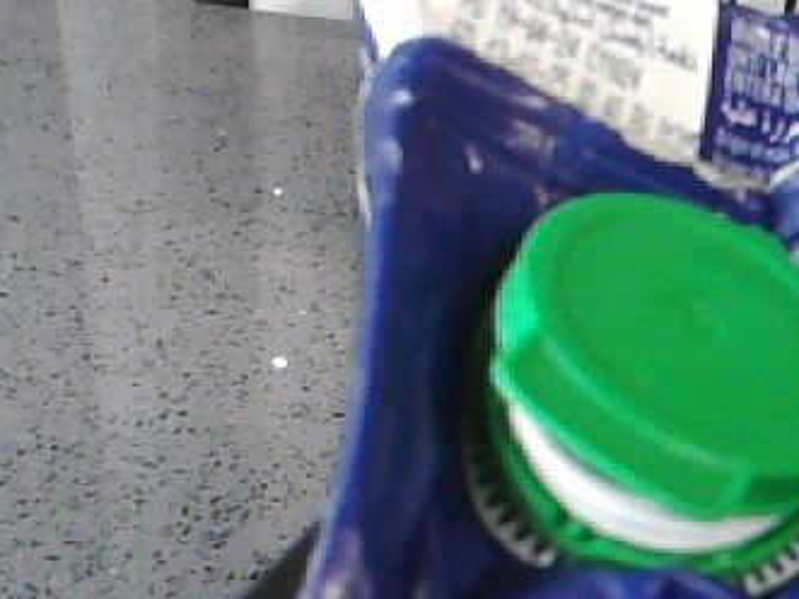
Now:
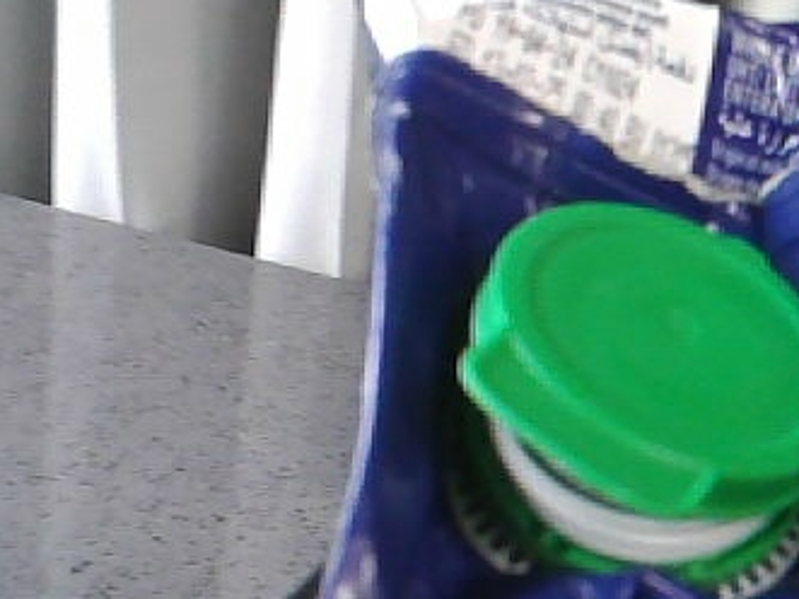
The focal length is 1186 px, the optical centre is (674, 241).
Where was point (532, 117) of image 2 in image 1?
moved
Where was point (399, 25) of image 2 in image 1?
moved
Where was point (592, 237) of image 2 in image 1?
moved
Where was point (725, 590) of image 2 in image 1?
moved
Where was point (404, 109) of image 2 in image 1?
moved
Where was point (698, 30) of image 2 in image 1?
moved
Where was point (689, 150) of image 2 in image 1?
moved
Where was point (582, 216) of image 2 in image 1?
moved
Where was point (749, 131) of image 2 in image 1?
moved
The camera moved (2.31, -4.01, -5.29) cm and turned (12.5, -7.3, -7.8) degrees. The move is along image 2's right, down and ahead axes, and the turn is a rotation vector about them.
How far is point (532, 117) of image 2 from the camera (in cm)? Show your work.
Match in image 1: it moved, so can't triangulate
Depth ≈ 10.9 cm
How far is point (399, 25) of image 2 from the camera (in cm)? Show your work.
Match in image 1: it moved, so can't triangulate
Depth ≈ 11.1 cm
